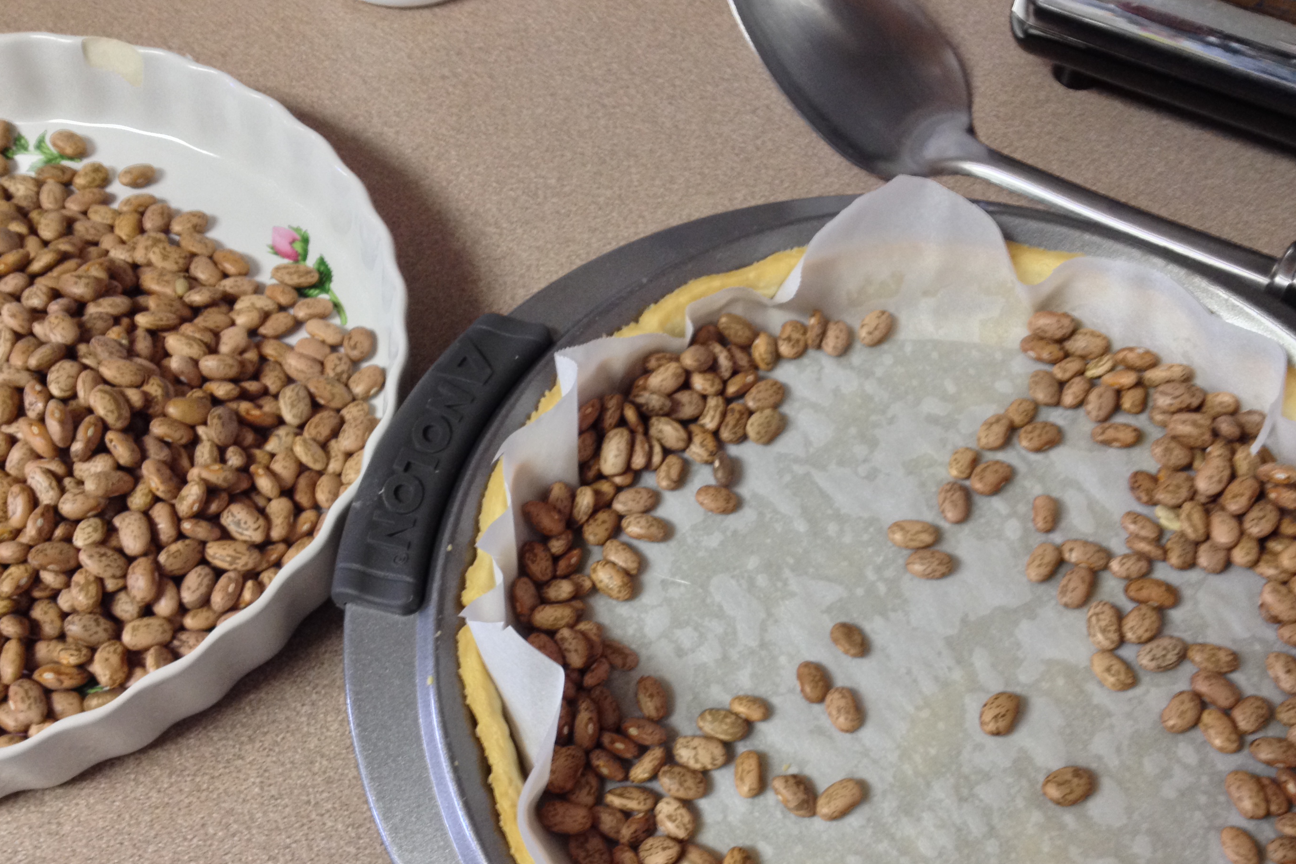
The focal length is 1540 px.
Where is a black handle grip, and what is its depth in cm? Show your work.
Position in the image: (428, 463)
Opposite edges: (345, 606), (505, 317)
Span in the image = sqrt((505 - 345)^2 + (606 - 317)^2) = 330 px
True span: about 8.2 cm
Depth = focal length * true span / span in the image = 1540 * 8.2 / 330 = 38.3 cm
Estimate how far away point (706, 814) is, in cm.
36.0
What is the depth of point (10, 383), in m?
0.406
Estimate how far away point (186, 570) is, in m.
0.384
